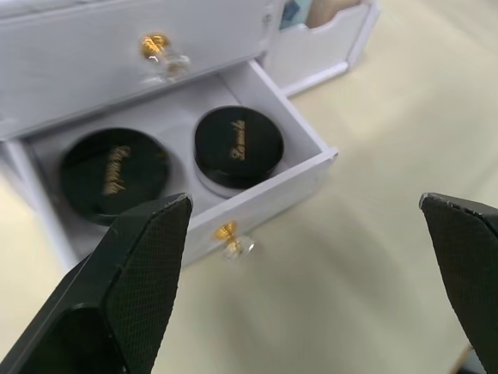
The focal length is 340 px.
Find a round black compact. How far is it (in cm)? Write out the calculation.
Position in the image: (115, 170)
Endpoints: (66, 198), (160, 145)
Size in the image = sqrt((160 - 66)^2 + (198 - 145)^2) = 108 px
True size ≈ 5.1 cm
Distance = focal length * true size / size in the image = 340 * 5.1 / 108 = 16.1 cm
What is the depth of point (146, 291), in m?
0.069
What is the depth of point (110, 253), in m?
0.064
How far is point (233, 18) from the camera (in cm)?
16.9
